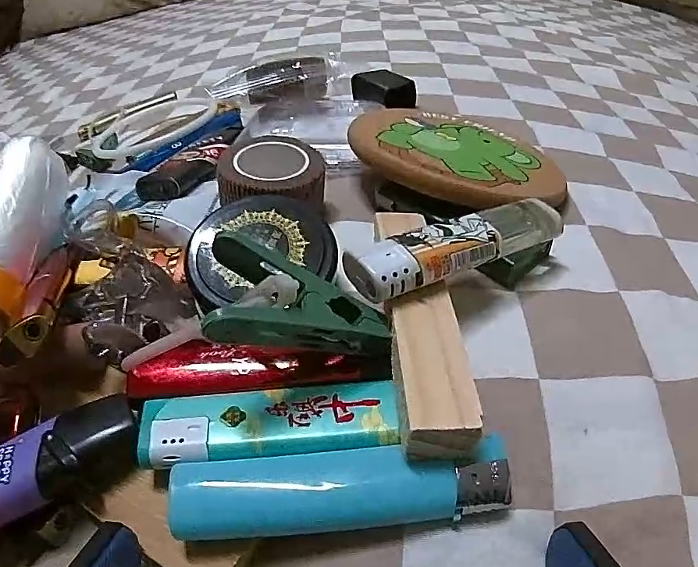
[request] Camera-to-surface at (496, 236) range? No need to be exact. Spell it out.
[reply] fourteen centimetres
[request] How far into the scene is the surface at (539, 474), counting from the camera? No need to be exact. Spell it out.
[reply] eleven centimetres
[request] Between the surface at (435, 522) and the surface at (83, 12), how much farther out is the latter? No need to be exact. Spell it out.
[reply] sixty-five centimetres
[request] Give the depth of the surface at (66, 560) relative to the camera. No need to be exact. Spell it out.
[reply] ten centimetres
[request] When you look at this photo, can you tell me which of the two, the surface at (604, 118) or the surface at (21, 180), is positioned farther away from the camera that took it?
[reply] the surface at (604, 118)
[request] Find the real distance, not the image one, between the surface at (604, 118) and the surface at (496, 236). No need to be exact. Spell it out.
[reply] twenty-one centimetres
